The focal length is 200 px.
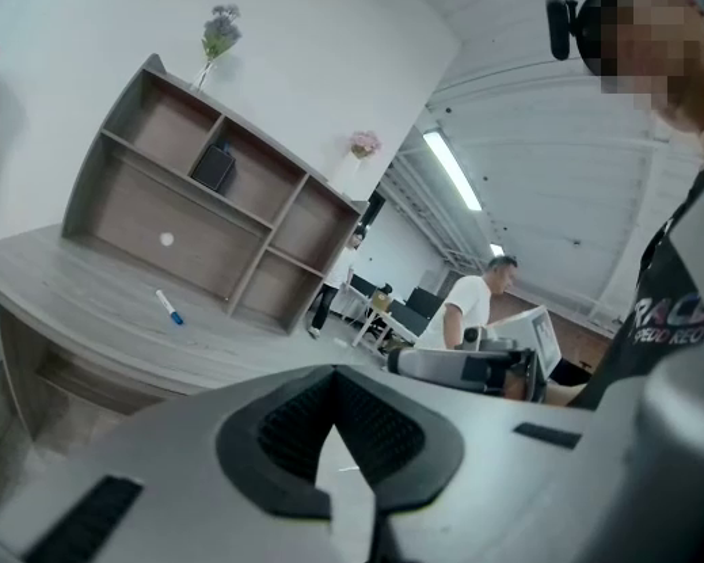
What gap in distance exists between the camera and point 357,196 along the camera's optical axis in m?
0.615

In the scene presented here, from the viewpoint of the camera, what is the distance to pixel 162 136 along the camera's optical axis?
28.4 centimetres

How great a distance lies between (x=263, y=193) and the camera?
0.465 m

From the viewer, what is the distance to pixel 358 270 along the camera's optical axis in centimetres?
307.7

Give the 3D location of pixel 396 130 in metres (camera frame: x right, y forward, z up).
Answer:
(0.166, 0.602, 0.517)

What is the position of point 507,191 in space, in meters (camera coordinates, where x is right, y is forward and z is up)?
(1.453, 1.560, 0.796)

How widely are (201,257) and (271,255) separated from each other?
188mm

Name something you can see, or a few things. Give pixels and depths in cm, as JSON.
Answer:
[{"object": "marker", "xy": [170, 308], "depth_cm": 30.3}]

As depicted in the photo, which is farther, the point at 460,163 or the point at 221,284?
the point at 460,163

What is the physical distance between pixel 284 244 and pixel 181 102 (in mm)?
449

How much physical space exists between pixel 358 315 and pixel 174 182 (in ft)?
10.291

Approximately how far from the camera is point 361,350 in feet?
7.936

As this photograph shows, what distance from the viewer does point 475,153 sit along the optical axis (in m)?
1.389

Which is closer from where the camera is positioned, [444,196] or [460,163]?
[460,163]

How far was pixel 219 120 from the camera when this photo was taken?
0.283m

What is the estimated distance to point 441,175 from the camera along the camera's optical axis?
1.895 m

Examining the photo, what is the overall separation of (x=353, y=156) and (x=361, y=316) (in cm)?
300.1

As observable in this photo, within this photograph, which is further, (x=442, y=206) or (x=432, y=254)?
(x=432, y=254)
